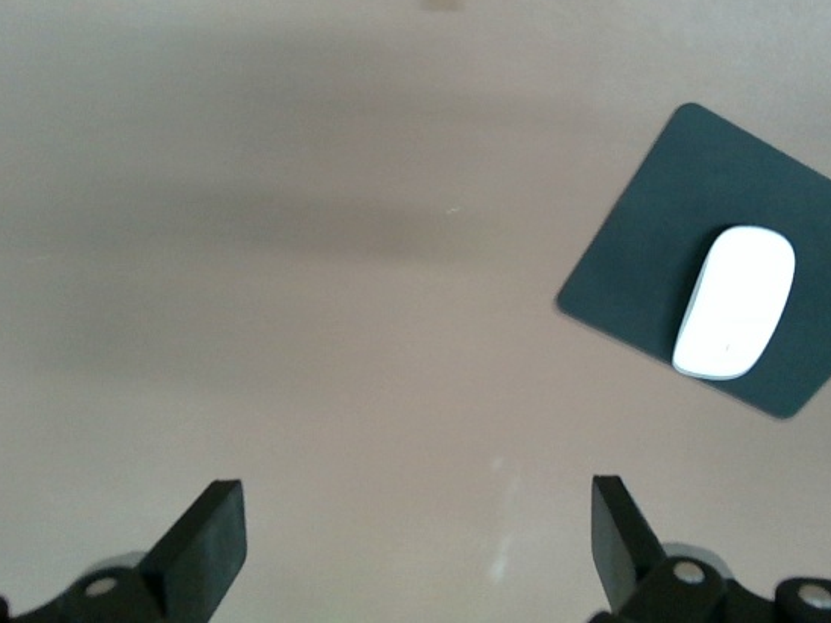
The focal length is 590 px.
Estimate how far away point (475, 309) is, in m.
0.421
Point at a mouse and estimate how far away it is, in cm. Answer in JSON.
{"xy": [742, 290], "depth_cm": 37.6}
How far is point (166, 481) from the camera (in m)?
0.505
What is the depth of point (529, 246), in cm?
39.9
